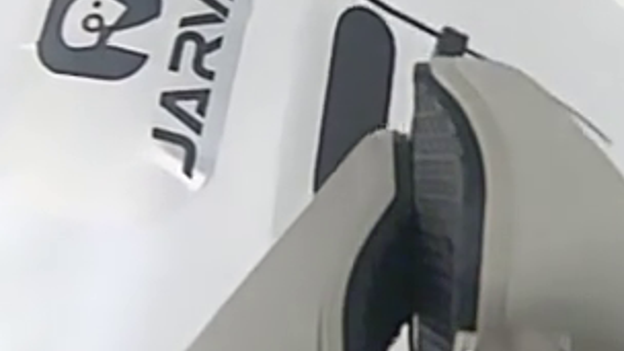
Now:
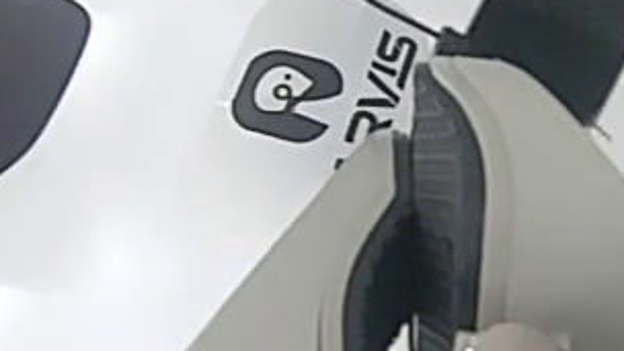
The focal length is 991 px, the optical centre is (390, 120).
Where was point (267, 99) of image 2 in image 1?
[76, 33]
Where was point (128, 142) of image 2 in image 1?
out of view
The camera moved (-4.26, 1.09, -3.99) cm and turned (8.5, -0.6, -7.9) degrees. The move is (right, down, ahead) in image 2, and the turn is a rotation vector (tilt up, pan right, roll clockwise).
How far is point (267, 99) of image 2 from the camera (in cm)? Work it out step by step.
Same point in image 1: (76, 33)
Lens distortion: small
Without the rotation = (76, 33) rotated by (-8.5, 0.6, 7.9) degrees = (94, 139)
Shift in x = 94 - 267 = -173 px
Pixels from centre = 94 - 390 = -296 px
Depth = (focal length * move right - pixels from centre * move ahead) / shift = (991 * (-4.26) - (-296) * (-3.99)) / (-173) = (-4221.66 - 1181.04) / (-173) = -5402.7 / (-173) = 31.2 cm
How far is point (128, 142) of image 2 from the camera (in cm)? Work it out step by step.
Same point in image 1: out of view, so can't triangulate
Estimated depth: about 30.9 cm
